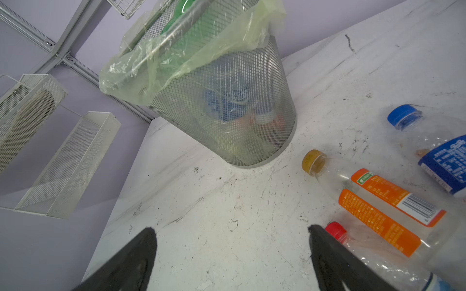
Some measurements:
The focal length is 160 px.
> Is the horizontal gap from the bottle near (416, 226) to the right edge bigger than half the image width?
no
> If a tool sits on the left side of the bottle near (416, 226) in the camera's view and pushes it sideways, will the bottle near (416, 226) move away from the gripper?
yes
